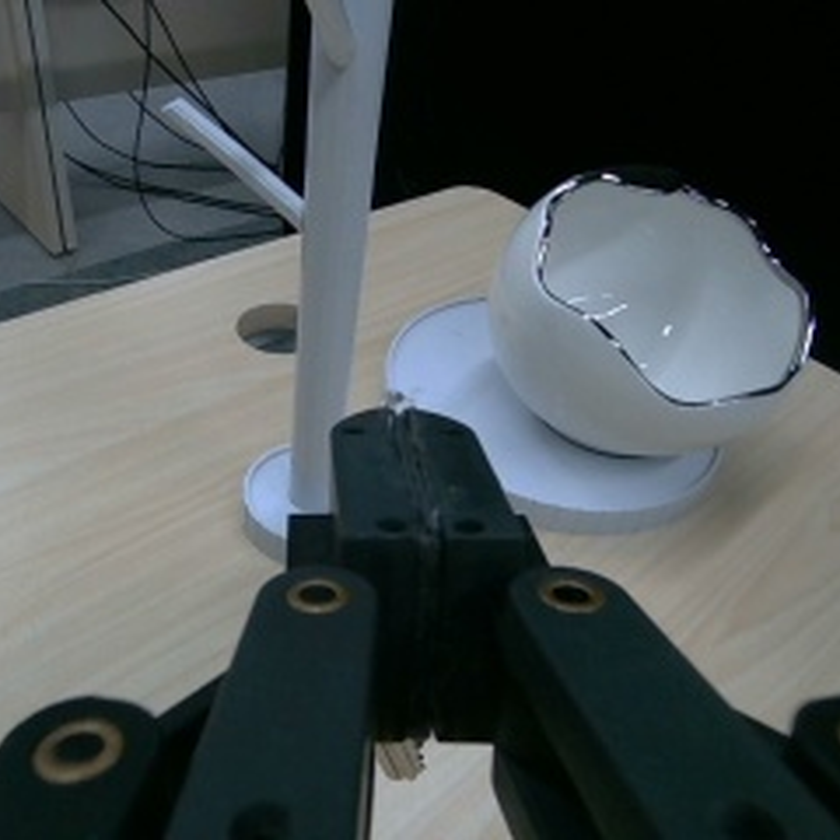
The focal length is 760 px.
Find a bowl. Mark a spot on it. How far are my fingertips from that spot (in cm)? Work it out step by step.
Where the fingertips would meet: at (405, 463), depth ≈ 11.2 cm
Bowl: at (649, 306), depth ≈ 36.4 cm
Ahead = object depth − fingertip depth = 36.4 − 11.2 = 25.2 cm
Right of the fingertips ≈ 14.2 cm
Down from the fingertips ≈ -6.1 cm
Distance = √(ahead² + right² + down²) = √(25.2² + 14.2² + (-6.1)²) = 29.6 cm
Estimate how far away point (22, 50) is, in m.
1.269
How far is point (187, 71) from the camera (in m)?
1.382
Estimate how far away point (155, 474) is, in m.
0.336
